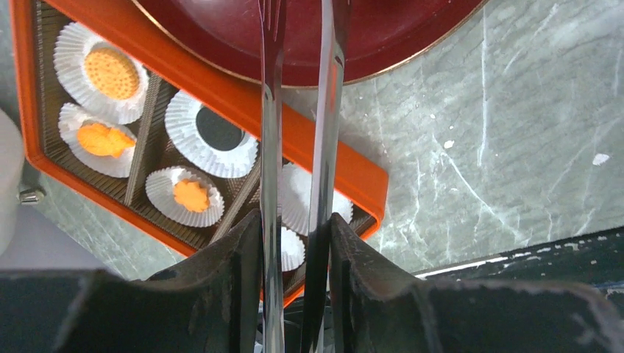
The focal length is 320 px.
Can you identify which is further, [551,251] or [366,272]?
[551,251]

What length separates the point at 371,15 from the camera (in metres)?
0.217

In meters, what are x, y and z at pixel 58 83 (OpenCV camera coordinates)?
(-0.237, -0.089, 0.295)

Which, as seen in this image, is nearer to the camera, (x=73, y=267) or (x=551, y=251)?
(x=551, y=251)

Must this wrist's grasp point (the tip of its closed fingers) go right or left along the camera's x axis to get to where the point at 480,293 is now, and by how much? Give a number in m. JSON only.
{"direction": "right", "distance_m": 0.024}

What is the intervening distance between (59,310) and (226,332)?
0.041 metres

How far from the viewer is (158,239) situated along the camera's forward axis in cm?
35.0

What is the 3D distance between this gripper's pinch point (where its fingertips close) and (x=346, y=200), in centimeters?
15.4

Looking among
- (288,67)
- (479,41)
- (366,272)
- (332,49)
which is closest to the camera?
(366,272)

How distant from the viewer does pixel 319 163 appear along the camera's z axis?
121 millimetres

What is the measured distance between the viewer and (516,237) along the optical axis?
29.5 cm

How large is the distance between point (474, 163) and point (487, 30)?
10.4 cm

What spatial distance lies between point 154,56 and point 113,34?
0.031 meters

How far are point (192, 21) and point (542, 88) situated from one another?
26.5 centimetres

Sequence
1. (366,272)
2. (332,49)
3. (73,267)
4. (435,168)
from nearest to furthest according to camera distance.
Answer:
(366,272)
(332,49)
(435,168)
(73,267)

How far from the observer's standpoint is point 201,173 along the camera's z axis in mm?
332

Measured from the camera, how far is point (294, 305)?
45.0 centimetres

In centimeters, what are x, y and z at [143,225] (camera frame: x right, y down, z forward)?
(-18.6, 5.2, 35.1)

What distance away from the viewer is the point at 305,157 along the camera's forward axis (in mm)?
244

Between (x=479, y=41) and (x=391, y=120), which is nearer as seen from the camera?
(x=479, y=41)

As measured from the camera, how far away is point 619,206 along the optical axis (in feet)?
0.824

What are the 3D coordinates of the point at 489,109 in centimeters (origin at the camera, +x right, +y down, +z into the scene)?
(13.3, -5.2, 23.6)

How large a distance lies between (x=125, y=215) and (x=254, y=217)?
0.939 feet

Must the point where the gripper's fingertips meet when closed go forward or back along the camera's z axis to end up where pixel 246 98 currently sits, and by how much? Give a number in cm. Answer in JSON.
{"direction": "forward", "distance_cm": 10.2}

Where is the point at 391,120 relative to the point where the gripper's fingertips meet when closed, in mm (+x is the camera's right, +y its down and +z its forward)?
(72, -66, 113)

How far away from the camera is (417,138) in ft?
0.868

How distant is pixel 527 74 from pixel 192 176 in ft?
1.030
